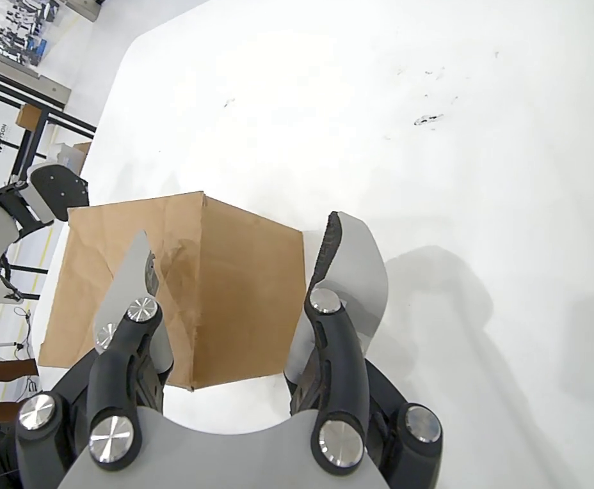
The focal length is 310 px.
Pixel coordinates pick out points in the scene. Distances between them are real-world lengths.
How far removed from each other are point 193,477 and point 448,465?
0.386ft

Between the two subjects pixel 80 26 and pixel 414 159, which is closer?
pixel 414 159

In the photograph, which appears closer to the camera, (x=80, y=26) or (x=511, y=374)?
(x=511, y=374)

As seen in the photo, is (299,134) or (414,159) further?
(299,134)

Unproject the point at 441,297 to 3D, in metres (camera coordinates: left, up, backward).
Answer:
(-0.060, -0.023, -0.142)

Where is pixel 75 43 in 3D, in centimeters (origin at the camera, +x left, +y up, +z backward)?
(260.1, 237.6, -302.7)

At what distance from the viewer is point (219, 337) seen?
117mm

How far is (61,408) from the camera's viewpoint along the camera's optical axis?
60 millimetres

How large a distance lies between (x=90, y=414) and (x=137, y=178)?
35.3 centimetres

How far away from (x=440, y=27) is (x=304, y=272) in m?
0.152

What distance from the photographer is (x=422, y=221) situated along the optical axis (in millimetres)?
153

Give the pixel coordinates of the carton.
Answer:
(233, 317)

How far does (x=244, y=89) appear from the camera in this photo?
0.840 feet

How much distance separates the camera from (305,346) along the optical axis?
0.283 feet

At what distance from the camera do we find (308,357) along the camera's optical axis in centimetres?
8.6

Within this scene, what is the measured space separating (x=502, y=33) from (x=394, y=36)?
0.057 metres

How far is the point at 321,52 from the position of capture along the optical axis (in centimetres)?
21.2

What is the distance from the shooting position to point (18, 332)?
7.510 feet
